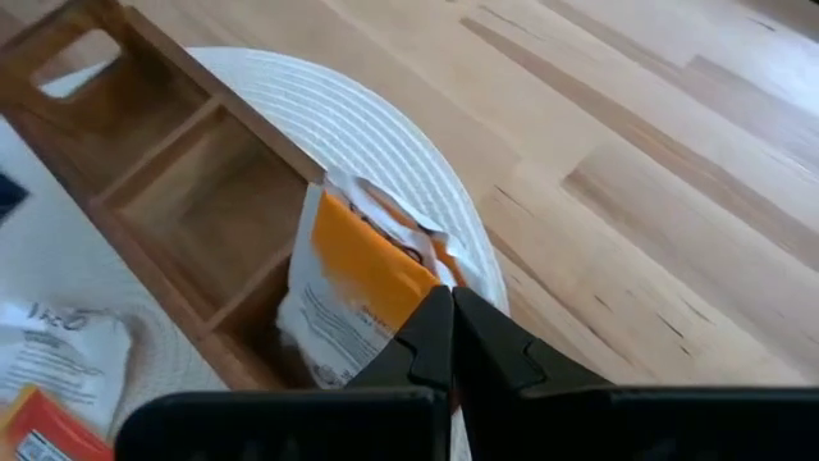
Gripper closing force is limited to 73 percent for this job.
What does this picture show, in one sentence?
A dark gripper is at a white-and-orange packet in a wooden box with compartments, which rests on a round white mat on a wooden surface.
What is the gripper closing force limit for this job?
The limit is 73 percent.
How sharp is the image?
The image is somewhat soft, with blur on the box and on the packets at the left.
gap between jaw tips and the white-and-orange square tea sachet at [352, 288]?
Roughly 38 millimetres.
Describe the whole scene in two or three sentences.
A brown wooden box with dividers and a cut-out handle lies on a round, ridged white mat on a light wooden surface. White-and-orange packets are in one of its end compartments, and more packets lie on the mat at the lower left. The black gripper reaches in from the bottom of the view.
